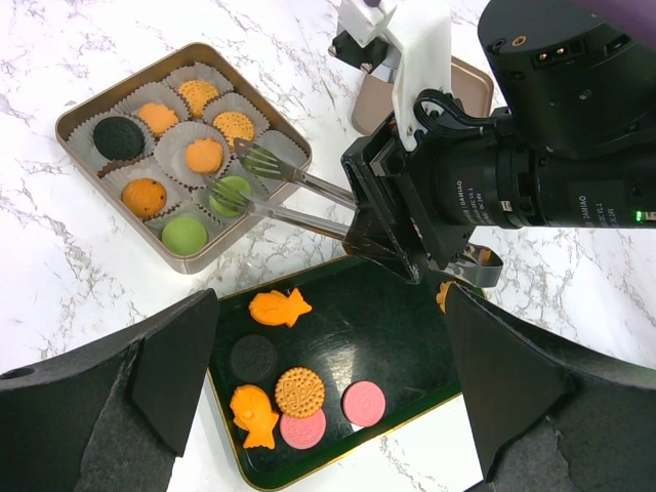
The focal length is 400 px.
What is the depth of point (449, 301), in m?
0.14
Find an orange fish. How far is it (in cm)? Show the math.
Pixel: (272, 310)
Endpoints: (251, 313), (311, 305)
Apparent size = sqrt((311 - 251)**2 + (313 - 305)**2) = 61 px
Real size ~ 6.3 cm
Distance = focal length * real size / apparent size = 400 * 6.3 / 61 = 41.3 cm
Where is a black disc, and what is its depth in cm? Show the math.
Pixel: (253, 356)
Endpoints: (235, 376), (270, 341)
Apparent size = sqrt((270 - 235)**2 + (376 - 341)**2) = 49 px
Real size ~ 4.5 cm
Distance = focal length * real size / apparent size = 400 * 4.5 / 49 = 36.7 cm
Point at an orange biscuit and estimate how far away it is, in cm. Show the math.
Pixel: (299, 386)
Endpoints: (299, 367), (299, 417)
Apparent size = 417 - 367 = 50 px
Real size ~ 4.6 cm
Distance = focal length * real size / apparent size = 400 * 4.6 / 50 = 36.8 cm
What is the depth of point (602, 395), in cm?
6.1
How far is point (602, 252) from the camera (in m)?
0.57
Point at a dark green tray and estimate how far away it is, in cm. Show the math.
Pixel: (374, 327)
Endpoints: (309, 269), (365, 439)
Apparent size = sqrt((365 - 309)**2 + (439 - 269)**2) = 179 px
Real size ~ 18.0 cm
Distance = focal length * real size / apparent size = 400 * 18.0 / 179 = 40.2 cm
